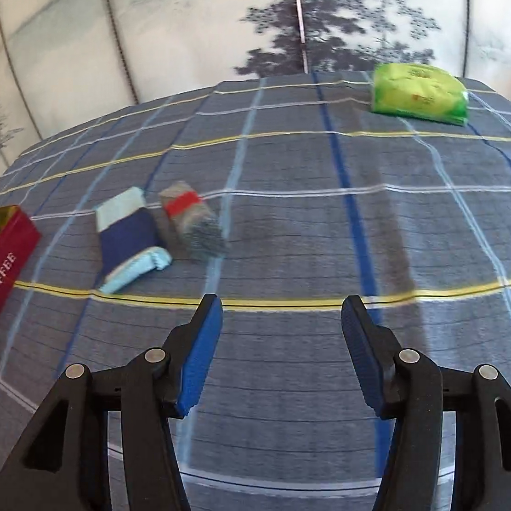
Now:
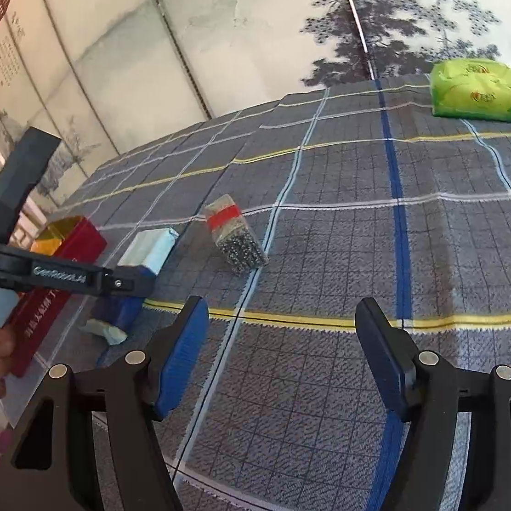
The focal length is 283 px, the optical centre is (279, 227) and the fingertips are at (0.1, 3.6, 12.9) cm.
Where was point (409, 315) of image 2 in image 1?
[373, 292]
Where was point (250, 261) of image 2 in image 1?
[212, 248]
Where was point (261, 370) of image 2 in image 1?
[244, 356]
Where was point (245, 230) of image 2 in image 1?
[209, 216]
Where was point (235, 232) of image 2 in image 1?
[197, 218]
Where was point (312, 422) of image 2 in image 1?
[306, 398]
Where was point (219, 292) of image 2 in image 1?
[181, 281]
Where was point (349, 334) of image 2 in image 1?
[323, 312]
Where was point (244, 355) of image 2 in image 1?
[223, 342]
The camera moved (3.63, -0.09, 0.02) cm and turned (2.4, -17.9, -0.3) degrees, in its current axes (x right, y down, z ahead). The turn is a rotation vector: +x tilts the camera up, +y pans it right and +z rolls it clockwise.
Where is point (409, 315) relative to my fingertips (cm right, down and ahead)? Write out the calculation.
Match in image 1: (373, 292)
Lens distortion: too large to triangulate
Depth: about 14.1 cm
Right of the camera: about 7.3 cm
Down from the camera: about 4.9 cm
Offset = (right, down, depth) - fingertips = (7.3, 4.9, 14.1) - (0.1, 3.6, 12.9) = (7.2, 1.3, 1.2) cm
Between the fingers? no
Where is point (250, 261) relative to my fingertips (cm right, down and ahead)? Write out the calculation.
Match in image 1: (212, 248)
Lens distortion: small
Corrected for the turn = (212, 248) rotated by (-2.4, 17.9, 0.3) degrees = (301, 259)
Shift in x = 301 - 250 = 51 px
Pixels from centre = 301 - 279 = 22 px
Depth = (focal length * move right - pixels from centre * move ahead) / shift = (283 * 3.63 - 22 * 0.02) / 51 = (1027.29 - 0.44) / 51 = 1026.85 / 51 = 20.1 cm
Right of the camera = (x - centre x) * depth / focal length = (250 - 279) * 20.1 / 283 = -2.1 cm
Down from the camera = (y - centre y) * depth / focal length = (261 - 227) * 20.1 / 283 = 2.4 cm
Offset = (right, down, depth) - fingertips = (-2.1, 2.4, 20.1) - (0.1, 3.6, 12.9) = (-2.2, -1.2, 7.2) cm
Between the fingers? no
